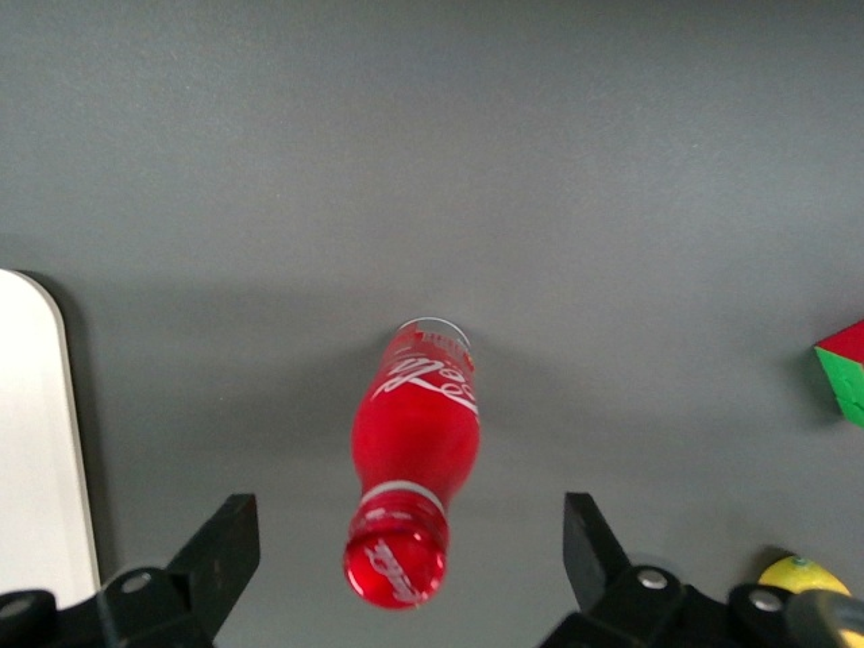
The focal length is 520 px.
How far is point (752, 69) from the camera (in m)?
0.276
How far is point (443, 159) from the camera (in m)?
0.287
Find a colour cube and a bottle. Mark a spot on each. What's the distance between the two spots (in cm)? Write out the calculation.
Colour cube: pixel (844, 371), depth ≈ 29.4 cm
Bottle: pixel (413, 435), depth ≈ 17.6 cm
Offset in the image plane ≈ 24.0 cm
Depth offset = 29.4 - 17.6 = 11.8 cm
Straight-line distance = √(offset in the image plane² + depth offset²) = √(24.0² + 11.8²) = 26.7 cm
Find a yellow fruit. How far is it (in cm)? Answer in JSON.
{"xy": [797, 573], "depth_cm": 32.1}
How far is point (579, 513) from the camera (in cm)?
12.3
